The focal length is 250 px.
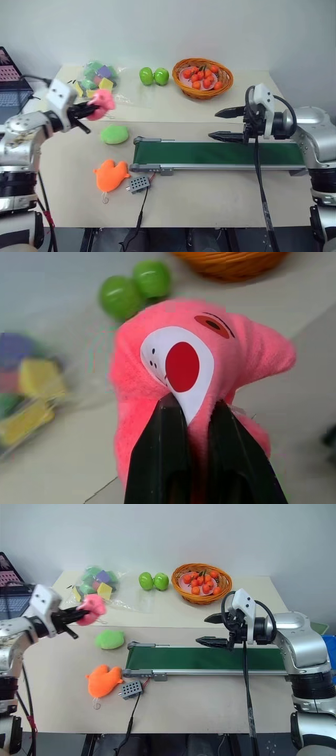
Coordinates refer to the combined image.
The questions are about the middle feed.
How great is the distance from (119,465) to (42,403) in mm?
260

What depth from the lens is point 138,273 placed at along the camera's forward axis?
42.2cm

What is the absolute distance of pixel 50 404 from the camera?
1.072 feet

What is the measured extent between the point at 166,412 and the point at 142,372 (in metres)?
0.039

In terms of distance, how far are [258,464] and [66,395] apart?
318mm

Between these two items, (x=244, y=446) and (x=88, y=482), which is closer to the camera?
(x=244, y=446)

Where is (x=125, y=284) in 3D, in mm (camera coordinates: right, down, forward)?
(-71, -155, 414)

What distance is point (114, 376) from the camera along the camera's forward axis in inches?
4.65

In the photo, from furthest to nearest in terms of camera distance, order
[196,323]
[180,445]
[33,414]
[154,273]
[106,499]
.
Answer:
[154,273] > [33,414] > [106,499] > [196,323] > [180,445]

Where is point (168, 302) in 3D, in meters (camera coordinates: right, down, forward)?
(0.000, -0.033, 0.109)

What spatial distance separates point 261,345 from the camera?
0.103 meters

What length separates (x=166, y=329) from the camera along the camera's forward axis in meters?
0.093

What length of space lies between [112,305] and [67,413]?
0.615 feet

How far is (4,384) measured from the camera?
1.056 ft

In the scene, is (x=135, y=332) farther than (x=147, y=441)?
Yes

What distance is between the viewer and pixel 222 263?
38.8cm

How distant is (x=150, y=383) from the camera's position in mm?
104

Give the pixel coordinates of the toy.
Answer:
(184, 367)
